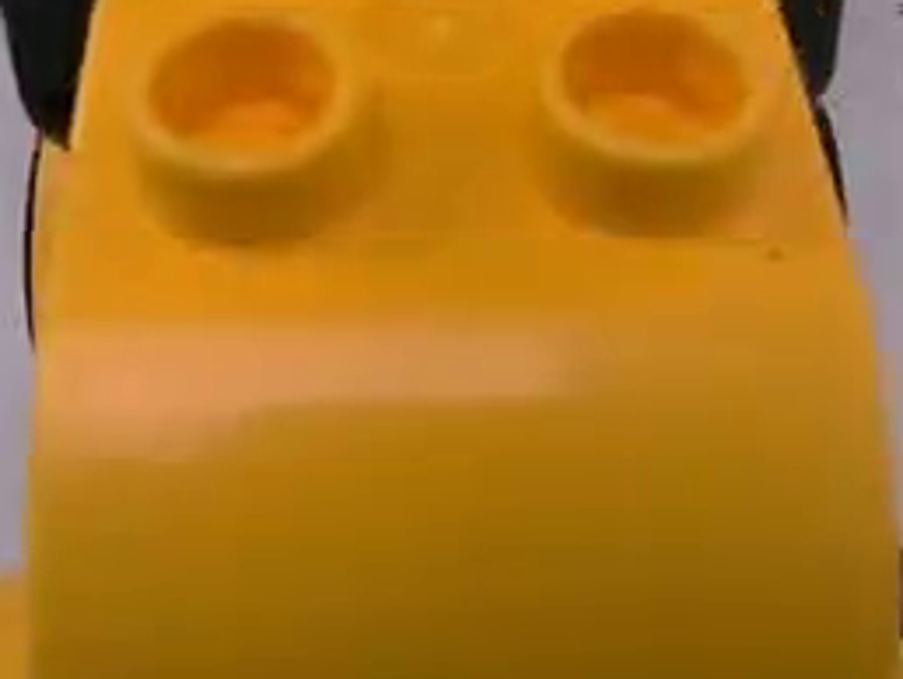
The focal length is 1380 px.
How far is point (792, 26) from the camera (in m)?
0.07
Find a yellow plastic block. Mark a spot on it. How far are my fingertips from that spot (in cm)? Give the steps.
Where the fingertips would meet: at (441, 638), depth ≈ 9.5 cm
Yellow plastic block: at (470, 558), depth ≈ 5.3 cm
Ahead = object depth - fingertip depth = 5.3 - 9.5 = -4.2 cm
Right of the fingertips ≈ 0.1 cm
Down from the fingertips ≈ -1.8 cm
Distance = √(ahead² + right² + down²) = √((-4.2)² + 0.1² + (-1.8)²) = 4.6 cm
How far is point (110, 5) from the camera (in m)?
0.07
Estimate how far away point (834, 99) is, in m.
0.14
